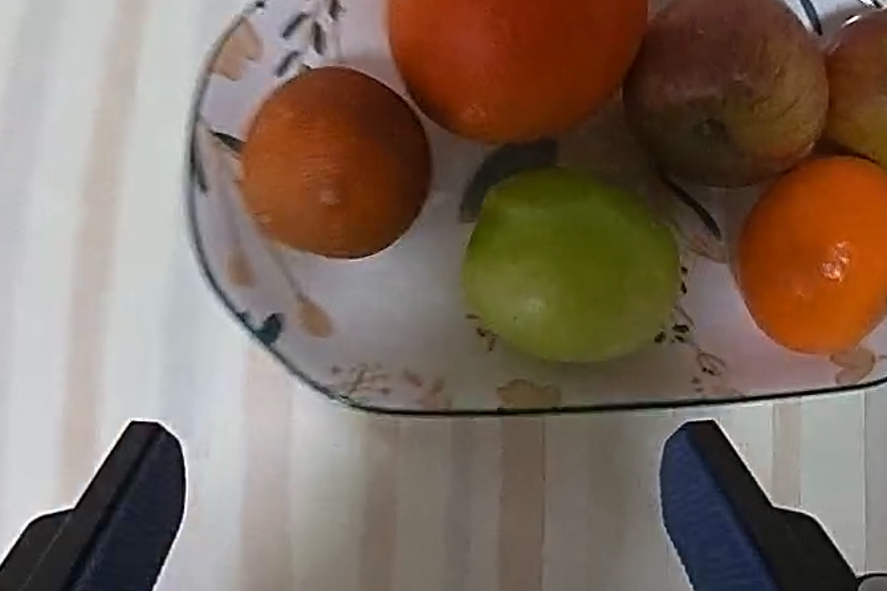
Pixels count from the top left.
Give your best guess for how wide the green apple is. About 0.063 metres.
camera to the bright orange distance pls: About 0.212 metres.
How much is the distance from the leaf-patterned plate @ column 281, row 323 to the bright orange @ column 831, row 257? About 0.162 metres.
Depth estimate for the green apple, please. About 0.209 metres.
